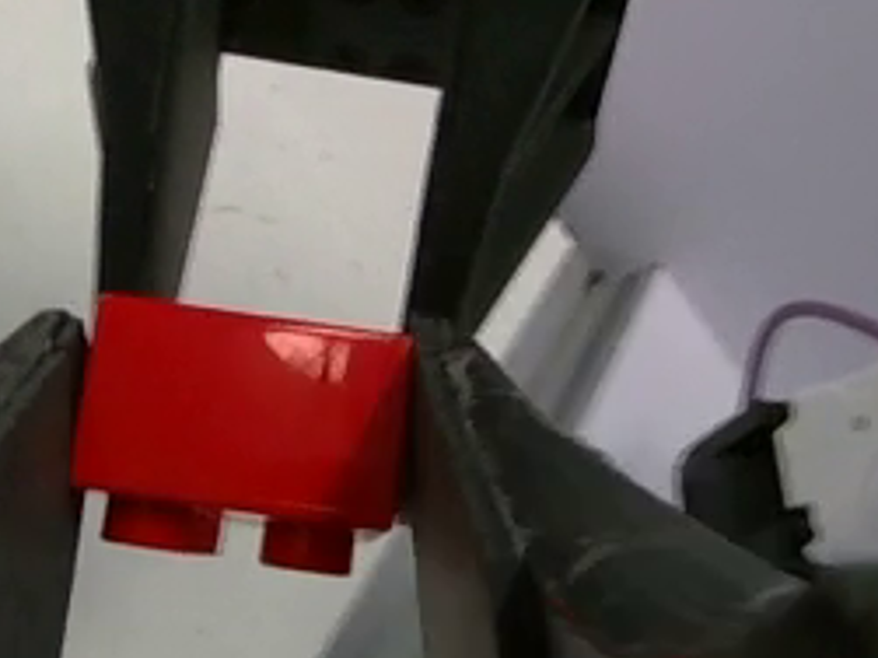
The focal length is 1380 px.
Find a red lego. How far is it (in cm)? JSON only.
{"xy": [246, 414], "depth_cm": 13.6}
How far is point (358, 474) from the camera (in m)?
0.136
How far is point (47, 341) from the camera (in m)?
0.134
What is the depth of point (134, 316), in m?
0.139
